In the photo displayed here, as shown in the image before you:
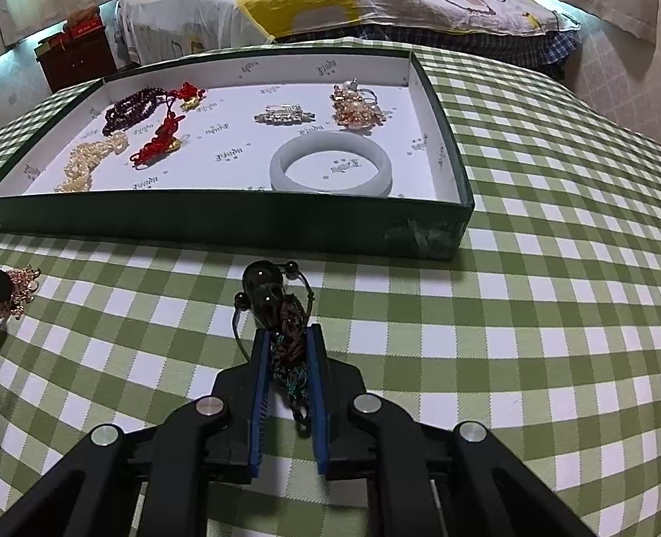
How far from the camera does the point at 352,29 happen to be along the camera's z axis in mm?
503

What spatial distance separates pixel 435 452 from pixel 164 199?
0.459 feet

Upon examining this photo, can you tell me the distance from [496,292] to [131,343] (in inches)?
6.48

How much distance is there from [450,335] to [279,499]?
0.090 meters

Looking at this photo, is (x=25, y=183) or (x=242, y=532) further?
(x=25, y=183)

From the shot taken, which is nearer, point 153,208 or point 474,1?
point 153,208

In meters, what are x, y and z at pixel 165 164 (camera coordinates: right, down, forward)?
(-0.112, -0.071, 0.208)

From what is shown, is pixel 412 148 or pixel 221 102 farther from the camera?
pixel 221 102

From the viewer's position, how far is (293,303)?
130 mm

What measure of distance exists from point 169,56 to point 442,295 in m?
1.012

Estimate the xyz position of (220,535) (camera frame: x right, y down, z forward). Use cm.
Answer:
(-3.3, 9.0, 8.5)

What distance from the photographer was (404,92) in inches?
10.53

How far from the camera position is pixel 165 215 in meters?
0.147

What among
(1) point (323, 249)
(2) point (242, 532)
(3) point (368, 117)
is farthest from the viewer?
(3) point (368, 117)

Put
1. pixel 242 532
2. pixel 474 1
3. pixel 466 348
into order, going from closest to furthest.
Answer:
pixel 242 532 < pixel 466 348 < pixel 474 1

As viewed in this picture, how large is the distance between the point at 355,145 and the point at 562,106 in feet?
0.915

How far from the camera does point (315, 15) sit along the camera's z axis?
18.00 inches

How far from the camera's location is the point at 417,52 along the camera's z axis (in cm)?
40.6

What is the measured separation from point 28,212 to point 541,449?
29.6 centimetres

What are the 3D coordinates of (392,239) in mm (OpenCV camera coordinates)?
(27, -12, 147)

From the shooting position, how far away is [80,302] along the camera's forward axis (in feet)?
0.461

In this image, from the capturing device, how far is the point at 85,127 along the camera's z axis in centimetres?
26.6

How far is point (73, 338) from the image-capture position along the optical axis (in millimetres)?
128
